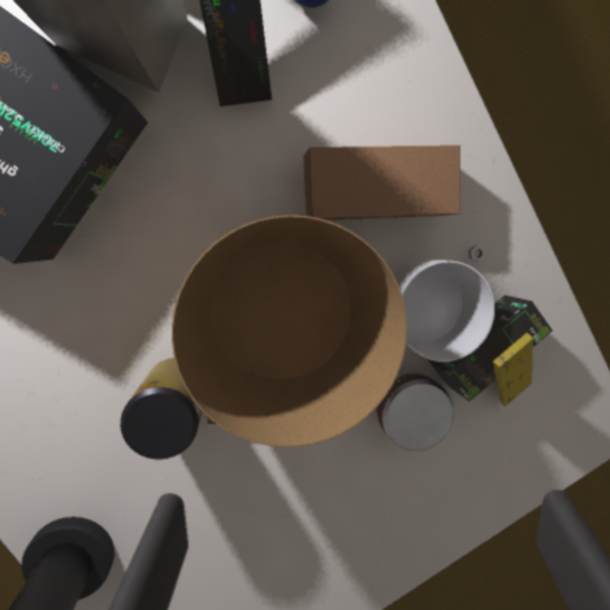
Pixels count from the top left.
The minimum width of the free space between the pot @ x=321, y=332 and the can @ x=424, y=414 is 2.5 in.
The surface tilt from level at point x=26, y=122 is 0 degrees.
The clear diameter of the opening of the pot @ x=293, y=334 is 7.6 in.
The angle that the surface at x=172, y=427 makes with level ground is 0 degrees.
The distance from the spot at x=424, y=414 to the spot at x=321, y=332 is 5.8 in.
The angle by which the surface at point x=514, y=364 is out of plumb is 45 degrees.
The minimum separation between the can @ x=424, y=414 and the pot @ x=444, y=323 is 1.3 in.
